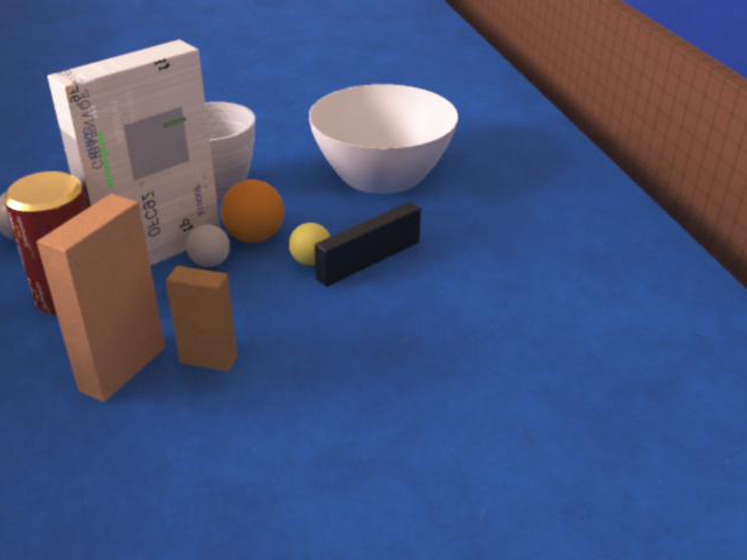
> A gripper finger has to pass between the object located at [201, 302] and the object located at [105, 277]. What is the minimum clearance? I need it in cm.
2 cm
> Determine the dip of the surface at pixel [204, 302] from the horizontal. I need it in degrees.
90°
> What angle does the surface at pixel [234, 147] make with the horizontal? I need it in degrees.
83°
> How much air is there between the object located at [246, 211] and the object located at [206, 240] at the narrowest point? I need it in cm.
1 cm
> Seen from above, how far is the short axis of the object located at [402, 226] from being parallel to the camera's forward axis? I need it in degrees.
40°
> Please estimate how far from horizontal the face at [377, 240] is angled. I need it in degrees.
90°
